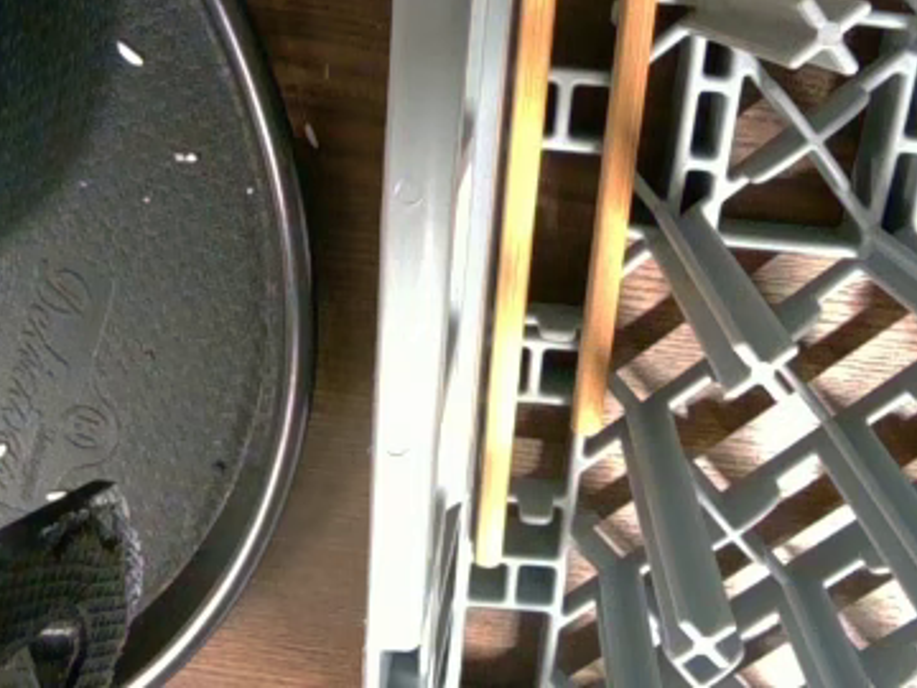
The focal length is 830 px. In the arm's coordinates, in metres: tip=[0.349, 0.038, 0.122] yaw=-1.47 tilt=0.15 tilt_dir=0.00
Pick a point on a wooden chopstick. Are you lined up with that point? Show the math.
Wooden chopstick: pixel (610, 202)
Where the gripper would land: (520, 250)
Gap right in the image ≈ 0.021 m
Gap up in the image ≈ 0.011 m
Image right, in the arm's axes = (cos(yaw), sin(yaw)) = (cos(-1.47), sin(-1.47)) = (0.101, -0.995)
Image up, in the arm's axes = (-sin(yaw), cos(yaw)) = (0.995, 0.101)
Move = gap right × image right + gap up × image up = 0.021 × (0.101, -0.995) + 0.011 × (0.995, 0.101) = (0.013, -0.020) m
Goal = tip + move = (0.349, 0.038) + (0.013, -0.020) = (0.362, 0.018) m
Length of the move = √(0.013² + (-0.020)²) = 0.024 m
Lined up (within 0.02 m)? 0.024 ≥ 0.02, so no
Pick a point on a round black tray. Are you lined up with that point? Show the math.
Round black tray: pixel (82, 347)
Where the gripper would land: (520, 250)
Gap right in the image ≈ -0.120 m
Gap up in the image ≈ -0.036 m
Image right, in the arm's axes = (cos(yaw), sin(yaw)) = (cos(-1.47), sin(-1.47)) = (0.101, -0.995)
Image up, in the arm's axes = (-sin(yaw), cos(yaw)) = (0.995, 0.101)
Move = gap right × image right + gap up × image up = -0.120 × (0.101, -0.995) + (-0.036) × (0.995, 0.101) = (-0.048, 0.116) m
Goal = tip + move = (0.349, 0.038) + (-0.048, 0.116) = (0.301, 0.154) m
Length of the move = √((-0.048)² + 0.116²) = 0.126 m
Lined up (within 0.02 m)? 0.126 ≥ 0.02, so no
